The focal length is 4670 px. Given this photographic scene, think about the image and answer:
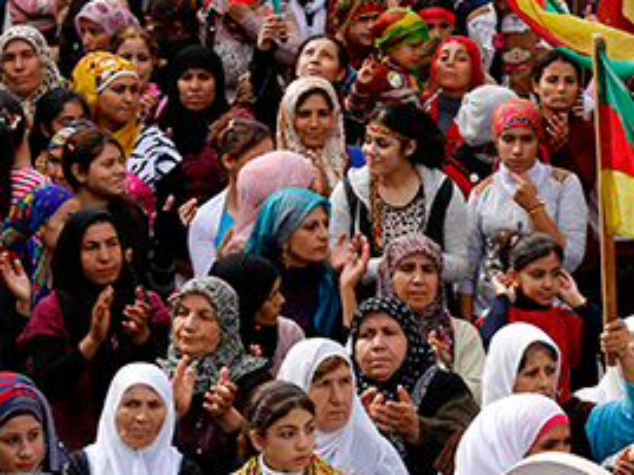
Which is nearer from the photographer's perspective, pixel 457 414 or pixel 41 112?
pixel 457 414

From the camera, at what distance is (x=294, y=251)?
54.8 feet

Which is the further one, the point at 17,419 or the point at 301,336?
the point at 301,336

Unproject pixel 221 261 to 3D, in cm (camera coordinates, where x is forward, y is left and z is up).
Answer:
(1587, 32, -8)

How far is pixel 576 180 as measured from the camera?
1818cm

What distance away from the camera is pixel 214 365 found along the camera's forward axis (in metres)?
14.8

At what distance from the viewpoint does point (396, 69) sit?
20.8m

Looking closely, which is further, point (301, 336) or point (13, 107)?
point (13, 107)

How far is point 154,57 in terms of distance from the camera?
21982 mm

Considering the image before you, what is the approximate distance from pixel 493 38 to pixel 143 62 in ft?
6.06

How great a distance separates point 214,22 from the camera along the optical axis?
2301 centimetres

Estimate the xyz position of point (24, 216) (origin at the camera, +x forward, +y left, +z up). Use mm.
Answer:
(17347, 1082, 79)

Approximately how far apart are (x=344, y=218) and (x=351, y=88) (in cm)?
343

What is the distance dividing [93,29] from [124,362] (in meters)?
6.56

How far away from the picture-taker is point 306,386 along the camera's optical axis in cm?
1368

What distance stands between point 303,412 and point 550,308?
3447 millimetres

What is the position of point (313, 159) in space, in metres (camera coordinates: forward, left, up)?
(18.81, 0.01, 0.31)

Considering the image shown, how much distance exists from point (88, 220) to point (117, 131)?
4379 millimetres

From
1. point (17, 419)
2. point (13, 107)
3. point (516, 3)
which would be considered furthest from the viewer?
point (13, 107)

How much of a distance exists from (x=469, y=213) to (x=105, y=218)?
2223 millimetres

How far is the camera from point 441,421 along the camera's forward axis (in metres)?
14.6

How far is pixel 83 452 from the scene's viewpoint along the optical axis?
538 inches

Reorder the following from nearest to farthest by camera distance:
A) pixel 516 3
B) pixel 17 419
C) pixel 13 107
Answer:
1. pixel 17 419
2. pixel 516 3
3. pixel 13 107
